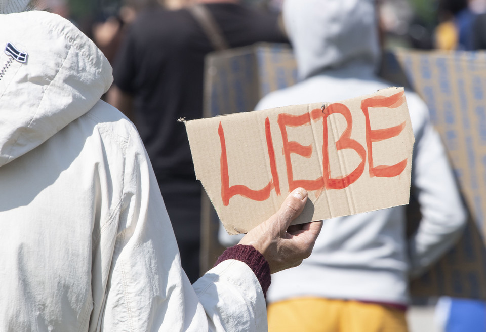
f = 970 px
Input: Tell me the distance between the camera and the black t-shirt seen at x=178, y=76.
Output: 2.74 m, roughly.
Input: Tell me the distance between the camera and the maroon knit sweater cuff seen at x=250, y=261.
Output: 1.46 m, roughly.
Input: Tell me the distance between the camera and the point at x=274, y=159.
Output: 1.55 m, roughly.
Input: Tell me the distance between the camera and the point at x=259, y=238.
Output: 1.50 m, roughly.
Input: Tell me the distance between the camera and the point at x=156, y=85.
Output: 2.77 m, roughly.
